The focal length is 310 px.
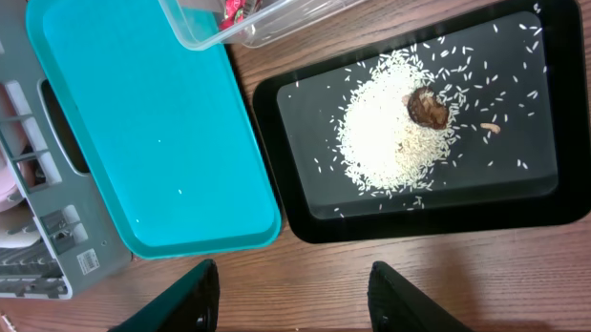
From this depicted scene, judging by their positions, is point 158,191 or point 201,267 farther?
point 158,191

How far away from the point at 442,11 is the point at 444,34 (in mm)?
20

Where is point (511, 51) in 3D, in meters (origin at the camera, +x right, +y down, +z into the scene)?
(0.185, -0.099, 0.264)

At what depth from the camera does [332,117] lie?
33.6 cm

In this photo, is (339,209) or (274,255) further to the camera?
(274,255)

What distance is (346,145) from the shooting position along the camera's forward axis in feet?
1.115

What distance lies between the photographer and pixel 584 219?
285mm

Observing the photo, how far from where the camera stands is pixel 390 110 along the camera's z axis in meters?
0.310

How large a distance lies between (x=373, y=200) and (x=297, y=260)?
0.457ft

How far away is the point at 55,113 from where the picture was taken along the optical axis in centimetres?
45.8

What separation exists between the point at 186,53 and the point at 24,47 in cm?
26.1

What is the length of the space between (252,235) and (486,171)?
0.944ft

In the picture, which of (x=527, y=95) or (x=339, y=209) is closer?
(x=527, y=95)

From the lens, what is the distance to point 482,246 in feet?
1.063

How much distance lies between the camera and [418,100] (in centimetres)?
28.0

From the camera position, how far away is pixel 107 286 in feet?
1.949

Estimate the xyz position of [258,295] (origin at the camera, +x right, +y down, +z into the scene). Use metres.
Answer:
(-0.055, 0.192, 0.460)

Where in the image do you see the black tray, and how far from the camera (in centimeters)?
(562, 184), 27.8 centimeters
